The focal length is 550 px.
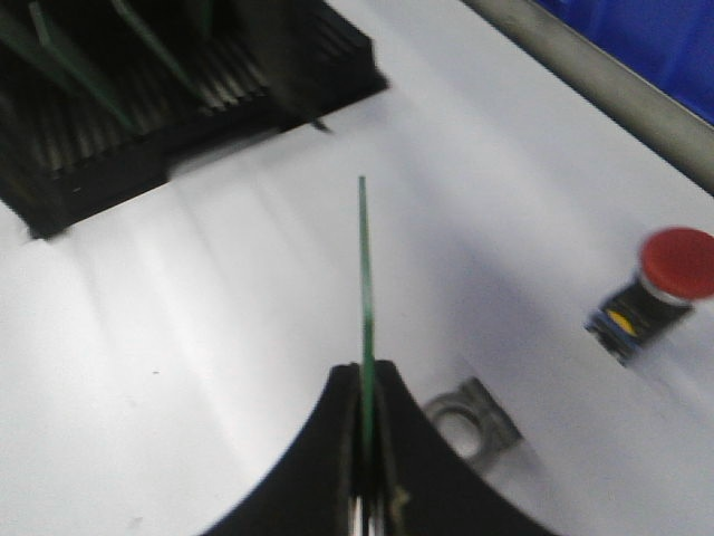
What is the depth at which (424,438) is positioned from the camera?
0.08 meters

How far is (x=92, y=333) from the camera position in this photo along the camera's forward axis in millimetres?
321

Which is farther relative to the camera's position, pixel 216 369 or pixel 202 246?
pixel 202 246

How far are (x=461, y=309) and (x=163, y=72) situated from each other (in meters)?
0.28

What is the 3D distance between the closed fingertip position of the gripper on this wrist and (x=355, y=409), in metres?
0.02

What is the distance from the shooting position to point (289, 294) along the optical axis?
1.079 feet

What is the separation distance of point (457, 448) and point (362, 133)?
9.05 inches

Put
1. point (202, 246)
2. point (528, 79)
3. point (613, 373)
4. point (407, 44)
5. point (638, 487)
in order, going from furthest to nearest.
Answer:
1. point (407, 44)
2. point (528, 79)
3. point (202, 246)
4. point (613, 373)
5. point (638, 487)

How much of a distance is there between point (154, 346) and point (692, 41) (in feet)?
1.18

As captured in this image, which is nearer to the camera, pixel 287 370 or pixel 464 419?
pixel 464 419

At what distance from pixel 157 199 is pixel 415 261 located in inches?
7.10

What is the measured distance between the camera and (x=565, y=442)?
0.897 ft

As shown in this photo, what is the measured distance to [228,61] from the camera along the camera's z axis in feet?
1.33

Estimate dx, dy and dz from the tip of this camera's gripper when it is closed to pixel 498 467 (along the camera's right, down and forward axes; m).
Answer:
(0.067, 0.071, 0.152)

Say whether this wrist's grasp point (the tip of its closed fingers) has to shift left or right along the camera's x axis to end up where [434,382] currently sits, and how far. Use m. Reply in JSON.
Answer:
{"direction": "right", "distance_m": 0.040}

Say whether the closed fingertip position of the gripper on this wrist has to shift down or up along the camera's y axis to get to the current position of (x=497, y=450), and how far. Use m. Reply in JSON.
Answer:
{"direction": "down", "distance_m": 0.061}

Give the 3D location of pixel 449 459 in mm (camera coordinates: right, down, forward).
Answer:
(13, 28, 77)

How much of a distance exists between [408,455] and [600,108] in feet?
1.29

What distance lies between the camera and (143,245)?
35.4 cm

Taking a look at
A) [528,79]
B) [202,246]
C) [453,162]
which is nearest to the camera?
[202,246]

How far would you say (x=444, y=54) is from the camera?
44.6cm

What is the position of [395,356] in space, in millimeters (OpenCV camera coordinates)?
(23, 56, 303)

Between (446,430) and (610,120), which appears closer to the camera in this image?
(446,430)

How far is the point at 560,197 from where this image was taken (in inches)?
14.13

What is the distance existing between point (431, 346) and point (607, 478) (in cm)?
10.4

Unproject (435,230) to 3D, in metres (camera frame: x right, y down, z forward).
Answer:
(0.052, -0.016, 0.350)

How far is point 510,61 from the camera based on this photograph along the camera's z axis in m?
0.44
